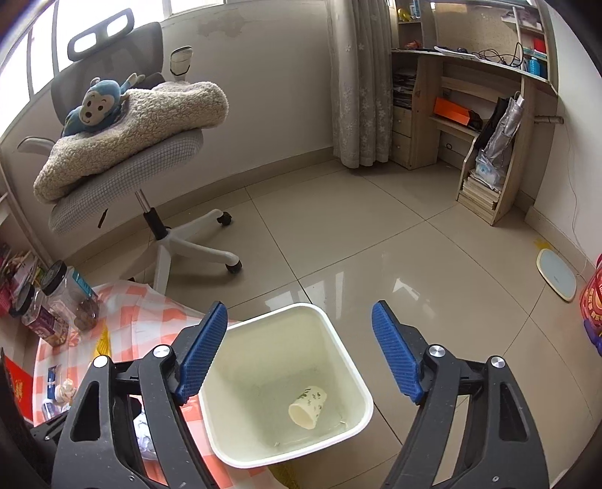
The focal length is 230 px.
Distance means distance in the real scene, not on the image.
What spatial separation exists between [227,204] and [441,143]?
4.668ft

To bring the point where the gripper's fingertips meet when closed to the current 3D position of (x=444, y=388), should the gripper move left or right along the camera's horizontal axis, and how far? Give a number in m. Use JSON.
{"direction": "right", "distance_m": 0.045}

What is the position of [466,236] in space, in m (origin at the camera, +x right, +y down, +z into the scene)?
(0.681, -0.037, 0.777)

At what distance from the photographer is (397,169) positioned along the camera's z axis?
123.6cm

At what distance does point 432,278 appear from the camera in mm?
672

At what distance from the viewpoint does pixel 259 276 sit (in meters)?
0.776

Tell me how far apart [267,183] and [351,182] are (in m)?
0.465

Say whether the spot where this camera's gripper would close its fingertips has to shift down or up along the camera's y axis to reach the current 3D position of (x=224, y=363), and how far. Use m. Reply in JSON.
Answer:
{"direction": "down", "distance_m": 0.179}

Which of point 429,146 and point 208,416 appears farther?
point 429,146

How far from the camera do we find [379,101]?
0.977m

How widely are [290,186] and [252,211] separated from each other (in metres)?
0.266

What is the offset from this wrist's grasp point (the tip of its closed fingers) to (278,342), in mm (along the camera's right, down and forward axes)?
(-42, 137, 264)

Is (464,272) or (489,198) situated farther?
(489,198)

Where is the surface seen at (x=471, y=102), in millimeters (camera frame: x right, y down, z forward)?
(949, -799, 838)

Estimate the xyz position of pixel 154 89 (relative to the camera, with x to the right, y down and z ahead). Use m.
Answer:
(-0.371, -0.398, 0.399)

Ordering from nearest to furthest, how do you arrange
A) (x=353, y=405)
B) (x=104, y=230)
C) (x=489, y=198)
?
1. (x=353, y=405)
2. (x=489, y=198)
3. (x=104, y=230)

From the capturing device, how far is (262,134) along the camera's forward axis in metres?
1.150

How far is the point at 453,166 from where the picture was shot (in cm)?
124.0

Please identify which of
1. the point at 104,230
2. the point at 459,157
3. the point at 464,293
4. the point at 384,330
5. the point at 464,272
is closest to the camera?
the point at 384,330

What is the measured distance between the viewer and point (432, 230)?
0.832 m

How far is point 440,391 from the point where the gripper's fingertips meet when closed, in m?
0.088

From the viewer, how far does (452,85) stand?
84.8cm

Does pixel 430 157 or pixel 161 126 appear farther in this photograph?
pixel 430 157

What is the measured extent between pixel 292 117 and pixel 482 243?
1.139 meters

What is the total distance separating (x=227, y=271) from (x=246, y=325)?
0.491m

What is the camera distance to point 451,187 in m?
1.052

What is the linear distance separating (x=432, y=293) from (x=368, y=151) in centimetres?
82.3
